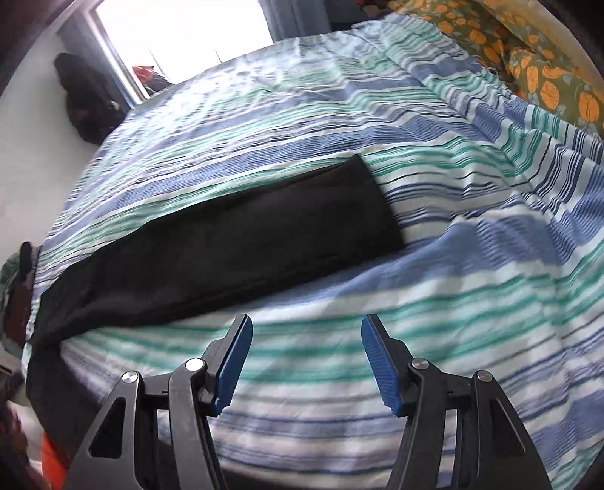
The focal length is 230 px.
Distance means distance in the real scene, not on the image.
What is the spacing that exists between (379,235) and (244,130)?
1.136 ft

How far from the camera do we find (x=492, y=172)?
7.48 inches

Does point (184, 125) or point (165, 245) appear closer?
point (165, 245)

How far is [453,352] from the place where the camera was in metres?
0.124

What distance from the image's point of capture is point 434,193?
7.83 inches

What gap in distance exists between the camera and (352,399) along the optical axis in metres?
0.130

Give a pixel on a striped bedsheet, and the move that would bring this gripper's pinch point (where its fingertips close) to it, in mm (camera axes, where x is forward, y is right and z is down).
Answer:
(415,320), offset (16, 76, 7)

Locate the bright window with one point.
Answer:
[181, 34]

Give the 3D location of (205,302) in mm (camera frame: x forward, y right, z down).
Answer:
(205, -95, 42)

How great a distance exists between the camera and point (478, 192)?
18.5cm

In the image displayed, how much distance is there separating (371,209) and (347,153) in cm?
10.4

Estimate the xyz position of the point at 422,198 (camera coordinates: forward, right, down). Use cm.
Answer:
(20.0, 11.3, -5.8)

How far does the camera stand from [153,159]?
17.10 inches

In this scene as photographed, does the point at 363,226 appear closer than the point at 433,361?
No

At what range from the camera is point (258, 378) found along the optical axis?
15.6cm

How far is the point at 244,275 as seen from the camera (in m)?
0.205

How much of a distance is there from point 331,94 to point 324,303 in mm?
420

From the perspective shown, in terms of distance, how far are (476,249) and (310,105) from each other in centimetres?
38.2

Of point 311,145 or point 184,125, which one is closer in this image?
point 311,145

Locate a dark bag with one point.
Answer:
(87, 101)
